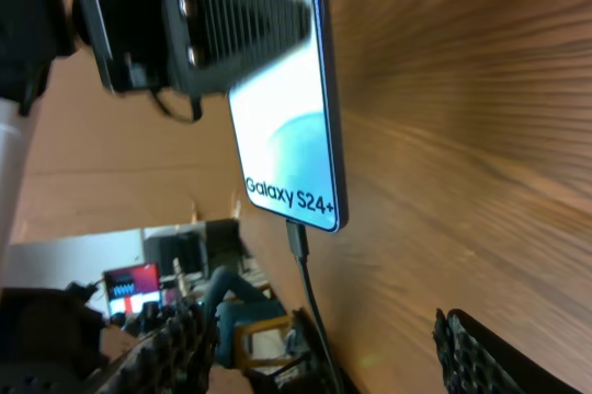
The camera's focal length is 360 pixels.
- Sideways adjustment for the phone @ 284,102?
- Looks like 22 mm to the left.
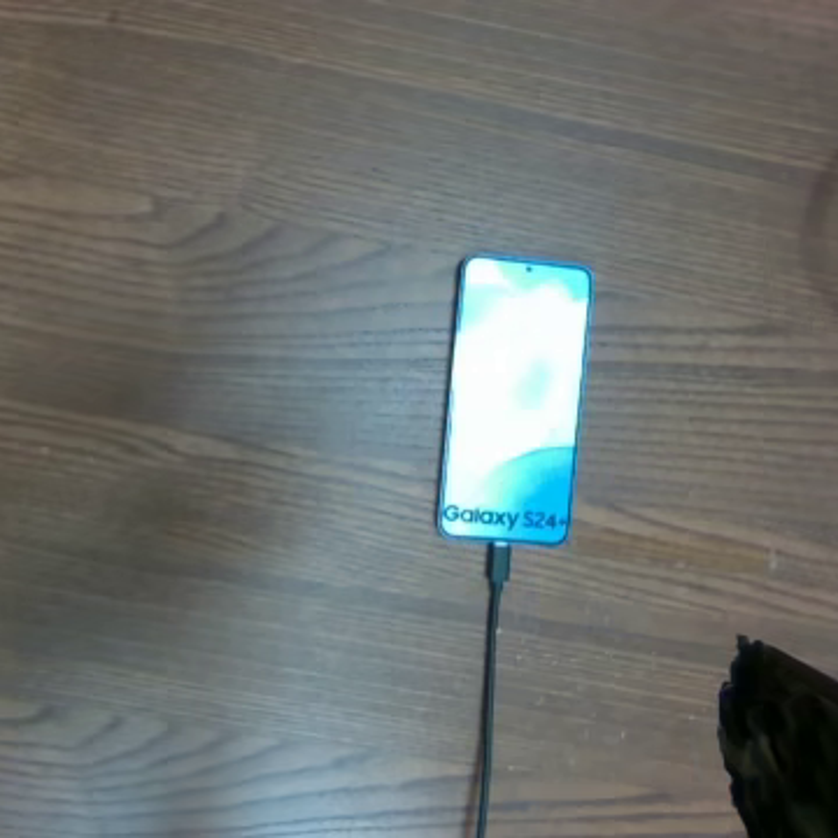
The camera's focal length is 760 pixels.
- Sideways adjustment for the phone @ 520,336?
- Looks like 112 mm to the right.
